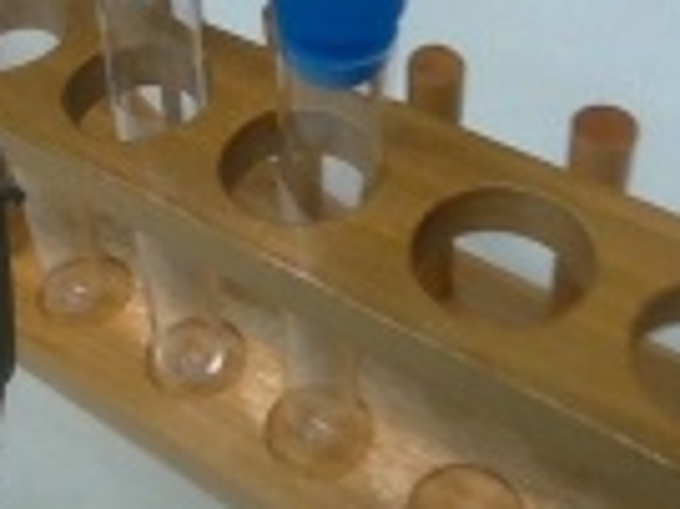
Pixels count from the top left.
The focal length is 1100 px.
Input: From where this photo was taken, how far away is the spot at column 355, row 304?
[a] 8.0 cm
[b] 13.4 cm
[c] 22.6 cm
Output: b
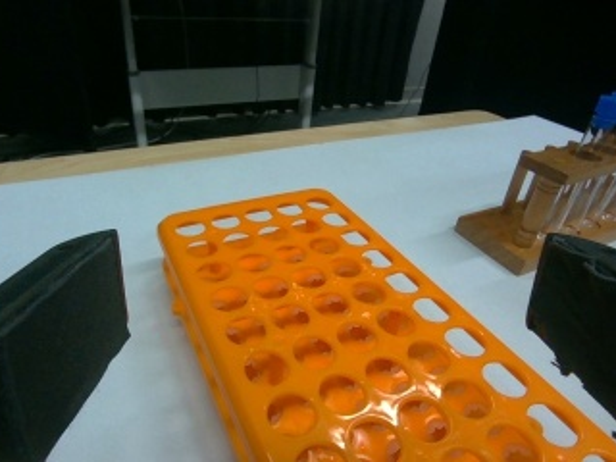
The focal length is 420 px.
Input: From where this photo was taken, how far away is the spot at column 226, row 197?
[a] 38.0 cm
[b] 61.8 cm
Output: a
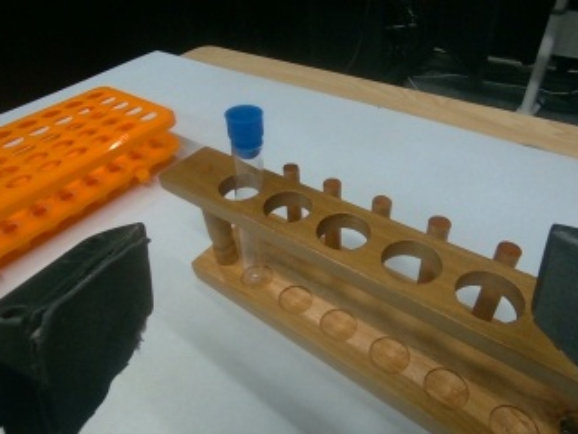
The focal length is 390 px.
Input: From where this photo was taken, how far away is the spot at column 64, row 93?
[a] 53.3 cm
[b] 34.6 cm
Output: a
